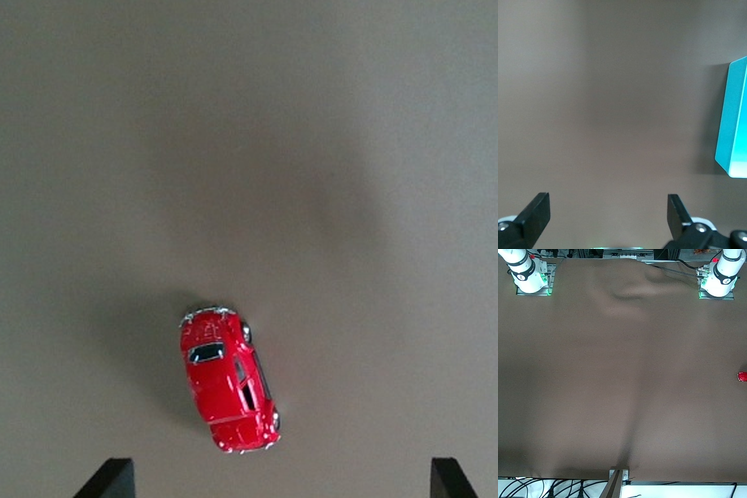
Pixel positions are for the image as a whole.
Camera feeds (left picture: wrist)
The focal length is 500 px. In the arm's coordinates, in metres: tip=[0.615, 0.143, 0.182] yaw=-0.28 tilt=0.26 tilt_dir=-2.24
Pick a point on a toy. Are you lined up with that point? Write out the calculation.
Toy: at (227, 379)
Spot straight below the gripper: (326, 281)
Gap right in the picture ≈ -0.061 m
Gap up in the picture ≈ -0.054 m
Picture right, in the arm's axes = (cos(yaw), sin(yaw)) = (cos(-0.28), sin(-0.28)) = (0.961, -0.276)
Picture up, in the arm's axes = (-sin(yaw), cos(yaw)) = (0.276, 0.961)
Move = gap right × picture right + gap up × picture up = -0.061 × (0.961, -0.276) + (-0.054) × (0.276, 0.961) = (-0.074, -0.035) m
Target = tip + move = (0.615, 0.143) + (-0.074, -0.035) = (0.541, 0.108) m
Distance to move = √((-0.074)² + (-0.035)²) = 0.082 m
Lined up (within 0.02 m)? 0.082 ≥ 0.02, so no
